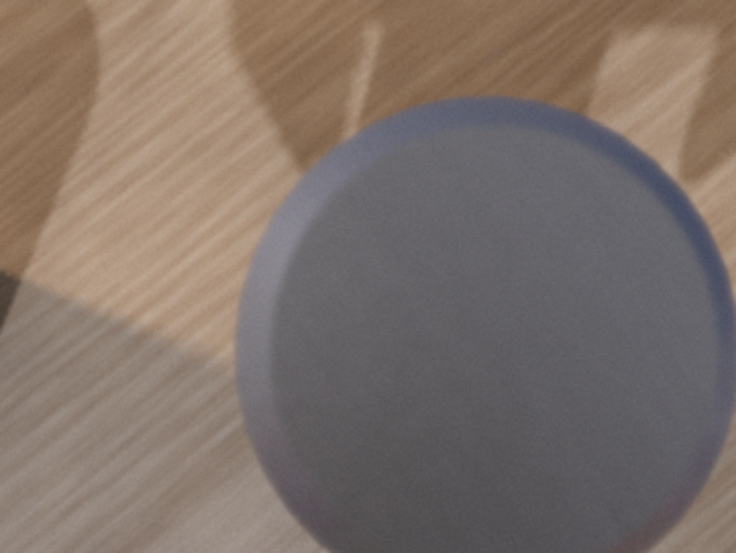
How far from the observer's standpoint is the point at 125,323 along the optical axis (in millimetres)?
220

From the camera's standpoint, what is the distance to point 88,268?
22.1cm

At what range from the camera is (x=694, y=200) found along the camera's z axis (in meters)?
0.223

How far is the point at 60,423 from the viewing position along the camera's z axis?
0.219 meters

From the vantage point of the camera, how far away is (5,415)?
21.9 cm

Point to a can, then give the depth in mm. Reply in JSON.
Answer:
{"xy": [488, 352], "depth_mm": 87}

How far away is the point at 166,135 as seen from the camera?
0.729 feet

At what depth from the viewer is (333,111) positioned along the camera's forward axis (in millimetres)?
223

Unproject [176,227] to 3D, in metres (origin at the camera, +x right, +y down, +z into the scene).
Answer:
(-0.048, -0.012, 0.221)

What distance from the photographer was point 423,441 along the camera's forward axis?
87 millimetres
